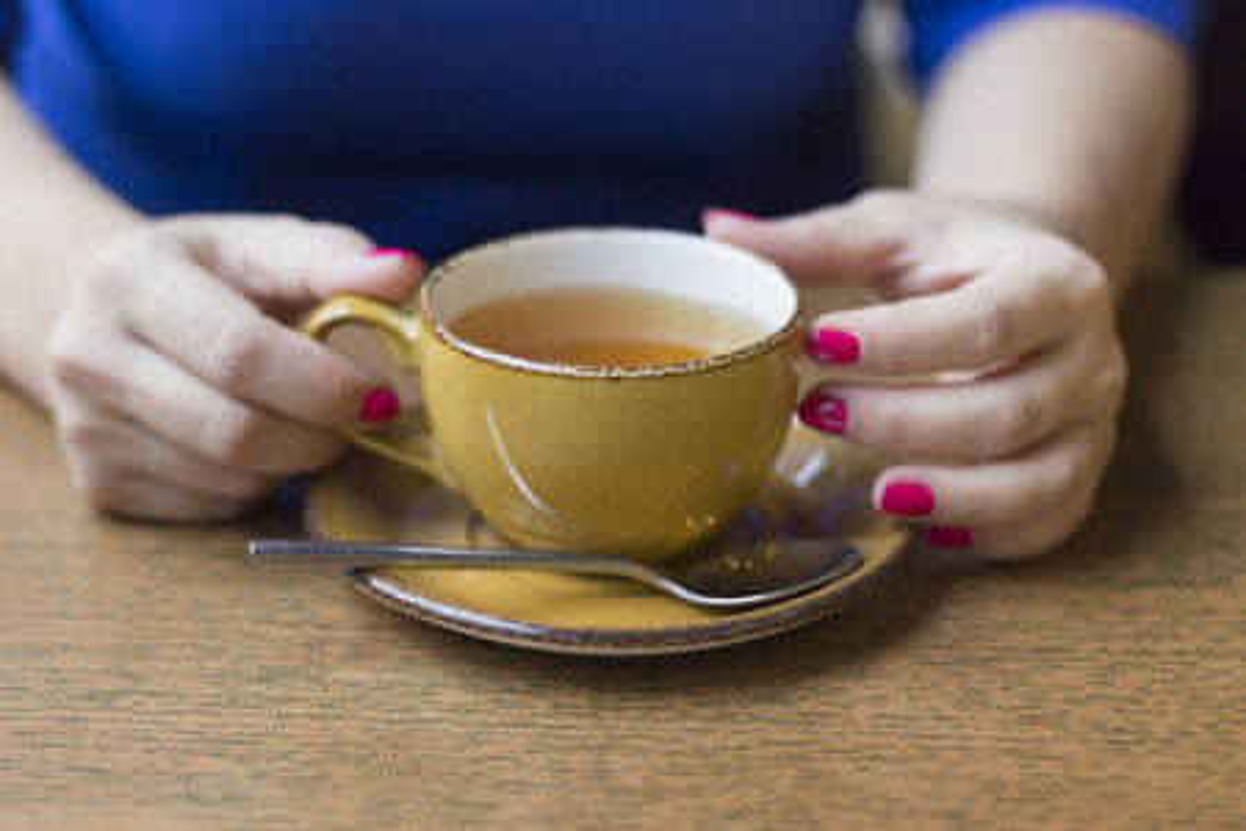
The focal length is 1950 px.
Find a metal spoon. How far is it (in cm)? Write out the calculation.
Pixel: (676, 574)
Endpoints: (250, 552), (854, 569)
Size in pixels = √((854 − 250)² + (569 − 552)²) = 604 px
Real size ≈ 14.7 cm
Depth = focal length × real size ÷ size in pixels = 1950 × 14.7 ÷ 604 = 47.5 cm
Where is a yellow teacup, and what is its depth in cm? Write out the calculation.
Pixel: (593, 383)
Endpoints: (305, 328), (793, 394)
Size in pixels = √((793 − 305)² + (394 − 328)²) = 492 px
Real size ≈ 12.0 cm
Depth = focal length × real size ÷ size in pixels = 1950 × 12.0 ÷ 492 = 47.6 cm
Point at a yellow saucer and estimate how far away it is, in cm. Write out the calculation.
Pixel: (605, 602)
Endpoints: (311, 535), (904, 552)
Size in pixels = √((904 − 311)² + (552 − 535)²) = 593 px
Real size ≈ 15.0 cm
Depth = focal length × real size ÷ size in pixels = 1950 × 15.0 ÷ 593 = 49.3 cm
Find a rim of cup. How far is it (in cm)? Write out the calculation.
Pixel: (660, 247)
Endpoints: (422, 286), (801, 300)
Size in pixels = √((801 − 422)² + (300 − 286)²) = 379 px
Real size ≈ 9.7 cm
Depth = focal length × real size ÷ size in pixels = 1950 × 9.7 ÷ 379 = 49.9 cm
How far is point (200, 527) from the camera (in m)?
0.534
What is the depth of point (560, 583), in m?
0.488
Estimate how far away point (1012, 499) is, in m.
0.504
